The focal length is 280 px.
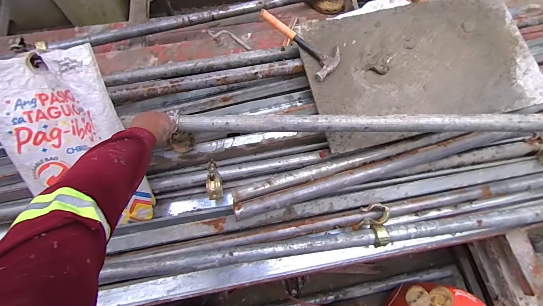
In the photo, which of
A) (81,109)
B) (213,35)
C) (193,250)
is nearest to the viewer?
(81,109)

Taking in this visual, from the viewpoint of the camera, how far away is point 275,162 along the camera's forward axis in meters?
0.933

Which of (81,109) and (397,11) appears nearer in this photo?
(81,109)

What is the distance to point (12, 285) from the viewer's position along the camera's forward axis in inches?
25.73

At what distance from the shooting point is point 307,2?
1.382m

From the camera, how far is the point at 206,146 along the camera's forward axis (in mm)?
916

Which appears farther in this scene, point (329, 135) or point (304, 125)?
point (329, 135)

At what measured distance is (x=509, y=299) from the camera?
1.056 m

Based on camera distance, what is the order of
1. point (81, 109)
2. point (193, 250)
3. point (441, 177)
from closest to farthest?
point (81, 109) → point (193, 250) → point (441, 177)

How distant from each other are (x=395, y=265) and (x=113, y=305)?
1172mm

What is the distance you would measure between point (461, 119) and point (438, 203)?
31.3 centimetres

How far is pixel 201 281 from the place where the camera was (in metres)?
0.894

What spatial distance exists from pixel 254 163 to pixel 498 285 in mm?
1051

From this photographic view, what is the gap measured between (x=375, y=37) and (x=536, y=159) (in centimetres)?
67.1

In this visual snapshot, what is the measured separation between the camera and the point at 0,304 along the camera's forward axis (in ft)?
2.163

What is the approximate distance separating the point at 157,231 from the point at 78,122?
37.6 centimetres

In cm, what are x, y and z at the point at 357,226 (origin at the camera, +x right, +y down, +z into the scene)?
(26.7, 22.9, 88.3)

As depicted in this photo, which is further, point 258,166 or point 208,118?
point 258,166

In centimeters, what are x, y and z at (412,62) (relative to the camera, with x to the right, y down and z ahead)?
(46.2, -29.8, 93.0)

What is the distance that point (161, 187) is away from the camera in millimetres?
892

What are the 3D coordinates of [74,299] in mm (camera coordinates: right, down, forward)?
(-549, 408, 789)

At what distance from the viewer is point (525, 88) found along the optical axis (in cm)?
90.7

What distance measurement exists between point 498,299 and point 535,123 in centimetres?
77.2
